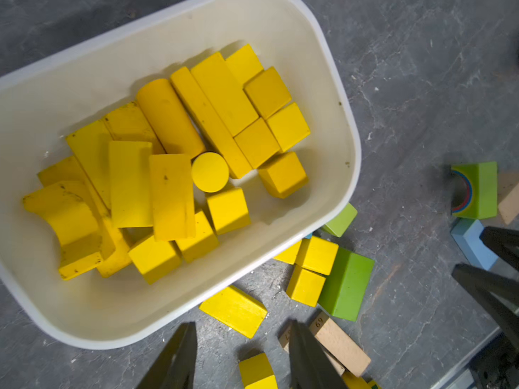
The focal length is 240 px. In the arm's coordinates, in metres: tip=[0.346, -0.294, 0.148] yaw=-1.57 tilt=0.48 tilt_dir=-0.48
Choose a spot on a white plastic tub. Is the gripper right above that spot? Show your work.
White plastic tub: pixel (3, 141)
Where the gripper would land: (216, 275)
Gap right in the image ≈ -0.131 m
Gap up in the image ≈ 0.085 m
Image right, in the arm's axes = (cos(yaw), sin(yaw)) = (cos(-1.57), sin(-1.57)) = (0.001, -1.000)
Image up, in the arm's axes = (-sin(yaw), cos(yaw)) = (1.000, 0.001)
Move = gap right · image right + gap up · image up = -0.131 · (0.001, -1.000) + 0.085 · (1.000, 0.001) = (0.085, 0.131) m
New position = tip + move = (0.346, -0.294) + (0.085, 0.131) = (0.431, -0.163) m
Length of the move = √(0.085² + 0.131²) = 0.156 m
Lined up (within 0.02 m)? 0.156 ≥ 0.02, so no
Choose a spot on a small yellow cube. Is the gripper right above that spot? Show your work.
Small yellow cube: pixel (317, 254)
Where the gripper would land: (216, 275)
Gap right in the image ≈ 0.097 m
Gap up in the image ≈ 0.000 m
Image right, in the arm's axes = (cos(yaw), sin(yaw)) = (cos(-1.57), sin(-1.57)) = (0.001, -1.000)
Image up, in the arm's axes = (-sin(yaw), cos(yaw)) = (1.000, 0.001)
Move = gap right · image right + gap up · image up = 0.097 · (0.001, -1.000) + 0.000 · (1.000, 0.001) = (0.000, -0.097) m
New position = tip + move = (0.346, -0.294) + (0.000, -0.097) = (0.346, -0.391) m
Length of the move = √(0.000² + (-0.097)²) = 0.097 m
Lined up (within 0.02 m)? 0.097 ≥ 0.02, so no
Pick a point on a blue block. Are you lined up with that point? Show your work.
Blue block: pixel (468, 229)
Where the gripper would land: (216, 275)
Gap right in the image ≈ 0.299 m
Gap up in the image ≈ 0.012 m
Image right, in the arm's axes = (cos(yaw), sin(yaw)) = (cos(-1.57), sin(-1.57)) = (0.001, -1.000)
Image up, in the arm's axes = (-sin(yaw), cos(yaw)) = (1.000, 0.001)
Move = gap right · image right + gap up · image up = 0.299 · (0.001, -1.000) + 0.012 · (1.000, 0.001) = (0.012, -0.299) m
New position = tip + move = (0.346, -0.294) + (0.012, -0.299) = (0.358, -0.593) m
Length of the move = √(0.012² + (-0.299)²) = 0.299 m
Lined up (within 0.02 m)? 0.299 ≥ 0.02, so no
